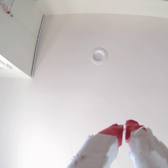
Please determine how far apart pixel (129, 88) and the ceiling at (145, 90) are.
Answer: roughly 0.5 feet
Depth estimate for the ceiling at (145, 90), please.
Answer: roughly 5.3 feet
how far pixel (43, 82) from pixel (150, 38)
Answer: roughly 3.6 feet
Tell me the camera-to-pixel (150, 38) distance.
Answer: roughly 5.6 feet
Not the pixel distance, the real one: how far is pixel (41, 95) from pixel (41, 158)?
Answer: roughly 1.9 feet
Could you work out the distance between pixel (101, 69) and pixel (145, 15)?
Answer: roughly 2.4 feet
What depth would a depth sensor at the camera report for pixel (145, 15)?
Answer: roughly 5.9 feet
